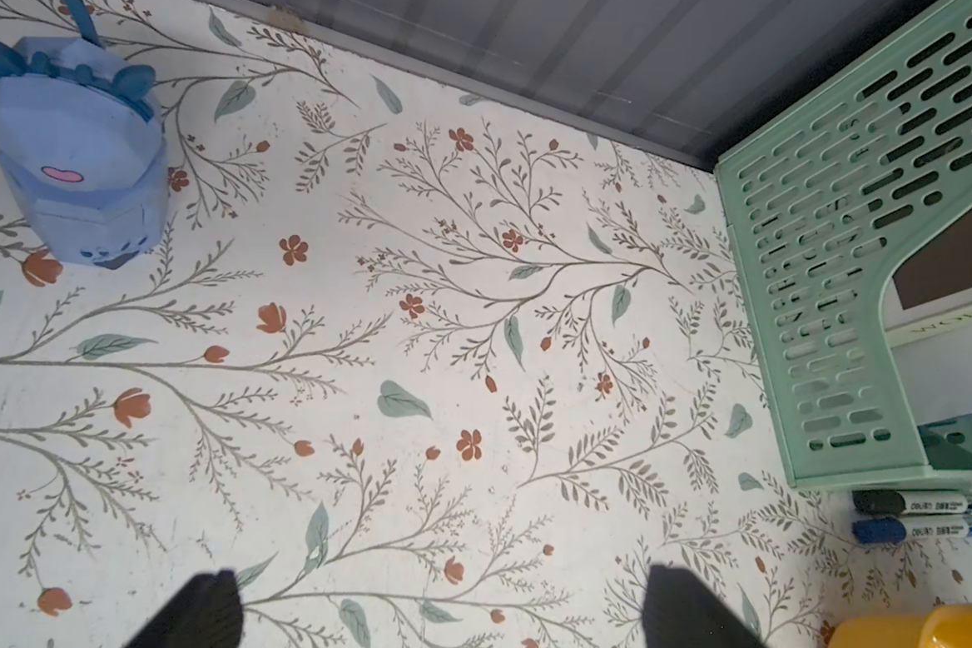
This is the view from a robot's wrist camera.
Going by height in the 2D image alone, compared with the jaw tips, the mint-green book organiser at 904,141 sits higher.
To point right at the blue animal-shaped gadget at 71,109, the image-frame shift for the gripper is up.
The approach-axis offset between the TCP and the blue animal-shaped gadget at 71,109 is 13.4 cm.
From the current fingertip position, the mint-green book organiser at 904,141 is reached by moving 29.6 cm to the right, 0.3 cm up and 28.8 cm forward.
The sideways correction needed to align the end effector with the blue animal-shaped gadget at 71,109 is 12.4 cm to the left.
